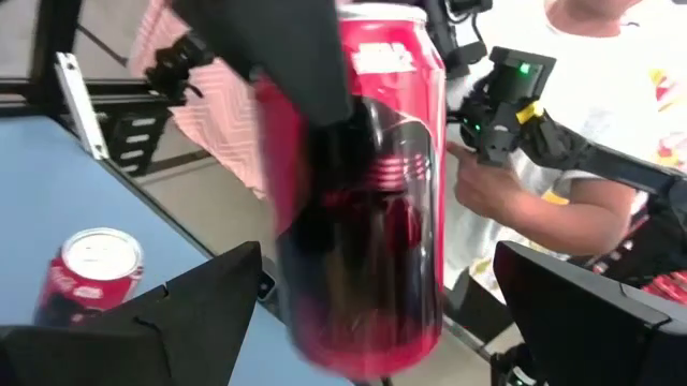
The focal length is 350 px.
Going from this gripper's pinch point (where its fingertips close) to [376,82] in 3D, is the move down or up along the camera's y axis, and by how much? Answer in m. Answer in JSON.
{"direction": "up", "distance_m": 0.049}

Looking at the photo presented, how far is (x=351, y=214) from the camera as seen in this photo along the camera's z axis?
97 mm

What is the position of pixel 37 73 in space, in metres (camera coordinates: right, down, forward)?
(-0.455, -0.182, 0.505)

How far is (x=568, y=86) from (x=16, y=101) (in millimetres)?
842

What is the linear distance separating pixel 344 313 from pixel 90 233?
0.286 meters

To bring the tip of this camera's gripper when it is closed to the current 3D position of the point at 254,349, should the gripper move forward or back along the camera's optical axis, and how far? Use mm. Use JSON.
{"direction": "forward", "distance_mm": 372}

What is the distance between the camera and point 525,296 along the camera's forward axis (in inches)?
3.58

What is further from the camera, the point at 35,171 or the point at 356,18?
the point at 35,171

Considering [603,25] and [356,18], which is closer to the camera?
[356,18]

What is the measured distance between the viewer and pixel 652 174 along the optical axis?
1.477ft

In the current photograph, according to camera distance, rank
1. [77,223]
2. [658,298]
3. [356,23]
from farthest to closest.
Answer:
[77,223] > [356,23] > [658,298]

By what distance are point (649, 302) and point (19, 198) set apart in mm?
593

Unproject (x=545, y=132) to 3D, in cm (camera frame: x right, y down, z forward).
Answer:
(21.9, -7.1, 37.9)

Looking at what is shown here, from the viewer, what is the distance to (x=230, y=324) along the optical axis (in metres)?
0.084

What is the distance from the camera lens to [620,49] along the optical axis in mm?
543

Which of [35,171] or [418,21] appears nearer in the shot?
[418,21]

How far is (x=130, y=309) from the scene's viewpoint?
2.49 inches

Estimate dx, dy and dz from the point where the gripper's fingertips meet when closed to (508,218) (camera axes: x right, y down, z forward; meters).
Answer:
(0.212, 0.010, 0.365)

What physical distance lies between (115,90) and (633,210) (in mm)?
907

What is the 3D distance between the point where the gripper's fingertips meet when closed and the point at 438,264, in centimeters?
2.1

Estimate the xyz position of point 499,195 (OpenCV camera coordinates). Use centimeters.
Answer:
(20.4, -0.1, 46.1)

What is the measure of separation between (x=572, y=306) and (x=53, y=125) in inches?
27.66

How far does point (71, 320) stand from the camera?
28.2 cm

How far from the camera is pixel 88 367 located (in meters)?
0.044

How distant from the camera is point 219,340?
0.260 feet

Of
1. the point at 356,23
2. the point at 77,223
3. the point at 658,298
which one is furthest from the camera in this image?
the point at 77,223

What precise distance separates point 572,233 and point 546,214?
49 millimetres
